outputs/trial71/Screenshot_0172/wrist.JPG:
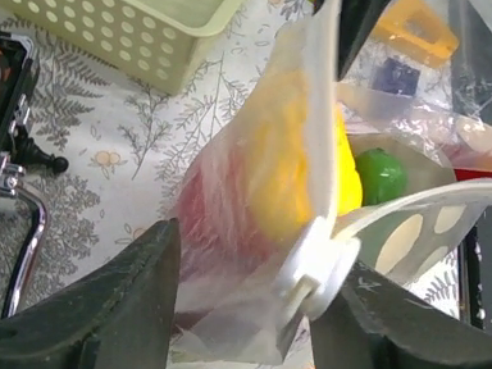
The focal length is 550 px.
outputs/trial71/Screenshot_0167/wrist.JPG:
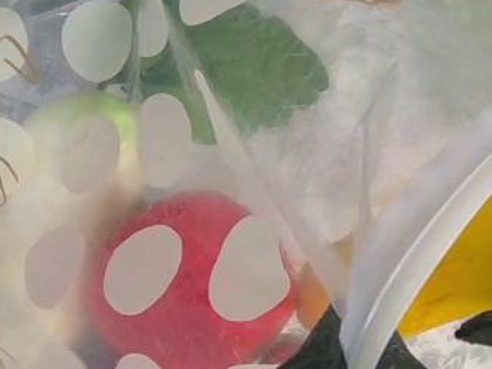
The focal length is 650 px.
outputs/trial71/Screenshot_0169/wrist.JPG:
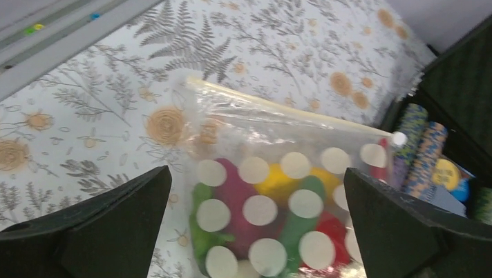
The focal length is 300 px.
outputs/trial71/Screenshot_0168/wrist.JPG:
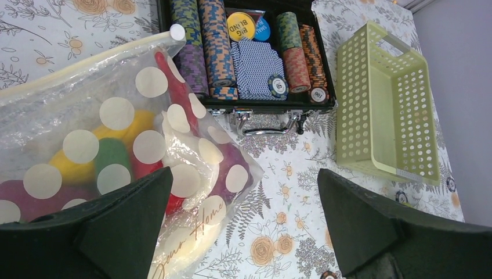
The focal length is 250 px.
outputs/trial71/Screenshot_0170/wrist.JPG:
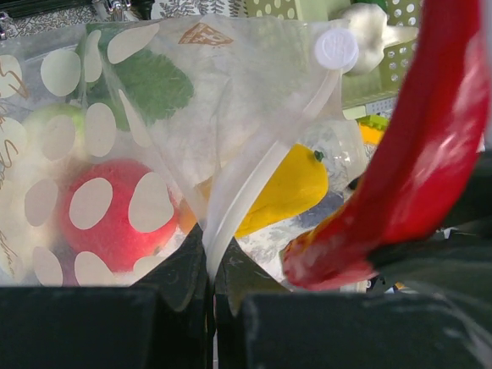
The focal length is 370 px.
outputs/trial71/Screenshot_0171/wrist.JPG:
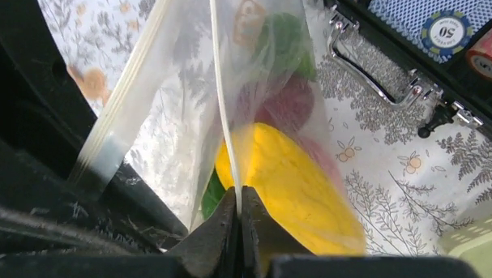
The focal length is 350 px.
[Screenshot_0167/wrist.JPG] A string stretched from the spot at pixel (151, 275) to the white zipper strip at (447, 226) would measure 13.8 centimeters.
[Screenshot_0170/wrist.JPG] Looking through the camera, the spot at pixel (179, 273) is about 8.9 centimeters away.
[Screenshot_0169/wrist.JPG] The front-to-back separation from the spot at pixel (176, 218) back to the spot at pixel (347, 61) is 15.8 centimeters.
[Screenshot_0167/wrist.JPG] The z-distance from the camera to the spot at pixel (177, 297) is 22.0 centimeters.
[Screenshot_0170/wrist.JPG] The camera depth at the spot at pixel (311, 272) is 13.4 centimeters.
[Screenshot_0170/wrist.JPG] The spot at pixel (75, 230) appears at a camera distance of 22.0 centimeters.
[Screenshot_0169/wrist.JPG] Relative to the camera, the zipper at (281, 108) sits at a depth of 33.7 centimeters.
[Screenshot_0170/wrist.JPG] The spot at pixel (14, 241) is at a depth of 25.1 centimeters.
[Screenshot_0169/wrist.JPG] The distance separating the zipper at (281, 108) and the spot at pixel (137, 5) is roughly 21.2 centimeters.
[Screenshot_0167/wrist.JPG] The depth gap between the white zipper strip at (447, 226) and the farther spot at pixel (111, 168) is 14.5 centimeters.
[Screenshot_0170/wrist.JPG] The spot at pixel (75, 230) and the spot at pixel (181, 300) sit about 17.6 centimeters from each other.
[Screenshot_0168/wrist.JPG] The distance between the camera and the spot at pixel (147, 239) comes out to 11.4 centimeters.
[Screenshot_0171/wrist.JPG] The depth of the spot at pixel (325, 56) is 36.8 centimeters.
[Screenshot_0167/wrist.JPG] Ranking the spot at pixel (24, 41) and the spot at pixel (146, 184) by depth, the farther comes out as the spot at pixel (24, 41).
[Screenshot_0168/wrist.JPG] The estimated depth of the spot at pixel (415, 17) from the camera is 79.3 centimeters.
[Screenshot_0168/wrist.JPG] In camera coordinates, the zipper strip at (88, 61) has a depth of 21.9 centimeters.
